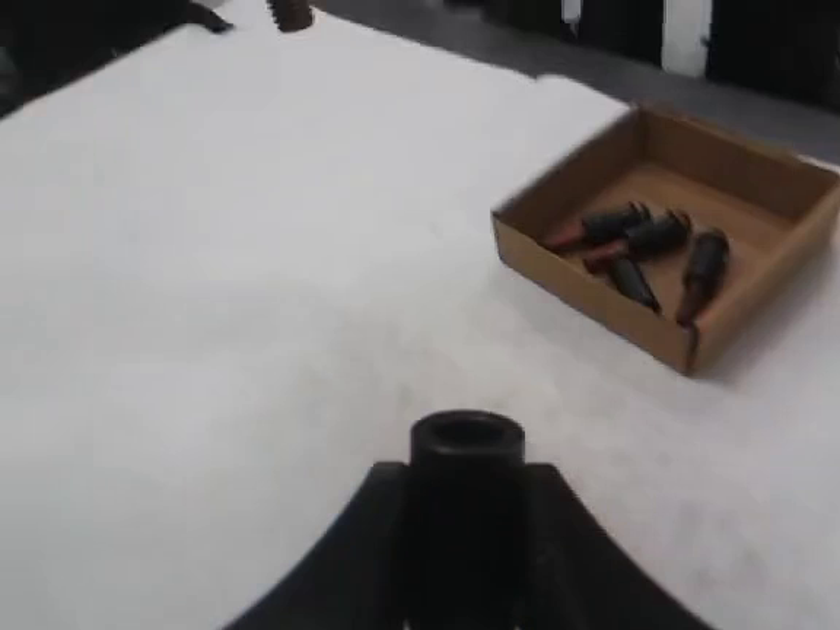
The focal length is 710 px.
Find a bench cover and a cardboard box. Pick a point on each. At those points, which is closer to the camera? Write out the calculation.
Bench cover: pixel (220, 323), depth ≈ 46.4 cm
Cardboard box: pixel (591, 296), depth ≈ 41.6 cm
Compare the depths: 41.6 < 46.4
Closer: cardboard box
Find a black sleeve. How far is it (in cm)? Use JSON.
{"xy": [464, 547], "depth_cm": 10.5}
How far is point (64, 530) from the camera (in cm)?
37.3
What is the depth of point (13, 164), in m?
0.629
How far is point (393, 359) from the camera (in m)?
0.426
